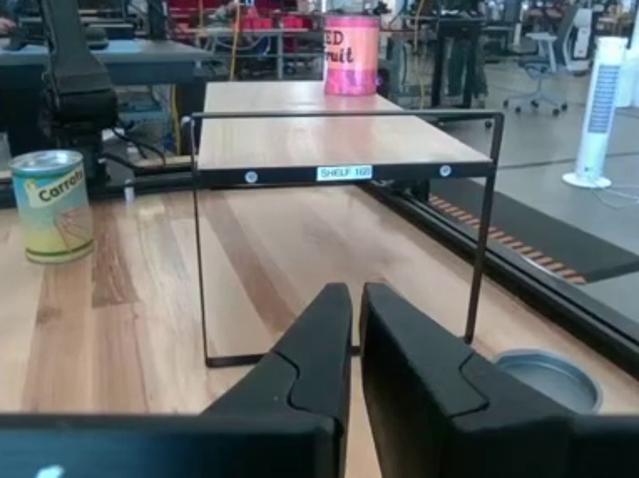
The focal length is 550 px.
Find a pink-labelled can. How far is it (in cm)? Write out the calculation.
Pixel: (352, 30)
Endpoints: (325, 55), (377, 55)
Size in the image = 377 - 325 = 52 px
True size ≈ 5.4 cm
Distance = focal length * true size / size in the image = 550 * 5.4 / 52 = 57.1 cm
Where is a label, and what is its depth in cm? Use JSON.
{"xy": [328, 172], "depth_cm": 35.0}
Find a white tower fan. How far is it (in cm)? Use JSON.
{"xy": [586, 177], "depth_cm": 321.5}
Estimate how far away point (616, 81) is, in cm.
293.7
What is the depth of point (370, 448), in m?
0.319
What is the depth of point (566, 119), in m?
4.423
